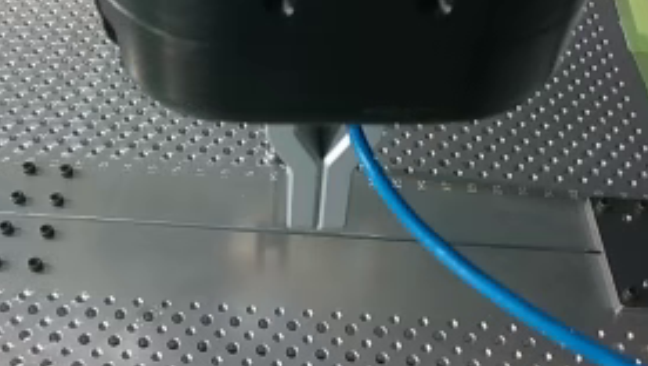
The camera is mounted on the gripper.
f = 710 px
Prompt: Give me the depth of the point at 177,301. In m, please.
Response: Approx. 0.495 m.

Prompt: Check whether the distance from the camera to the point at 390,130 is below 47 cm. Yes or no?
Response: No.

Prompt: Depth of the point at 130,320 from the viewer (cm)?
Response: Approx. 48.2 cm.

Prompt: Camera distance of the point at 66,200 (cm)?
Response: Approx. 54.3 cm.

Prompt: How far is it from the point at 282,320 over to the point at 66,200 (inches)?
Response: Approx. 7.7 in.

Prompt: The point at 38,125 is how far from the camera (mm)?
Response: Approx. 590 mm.

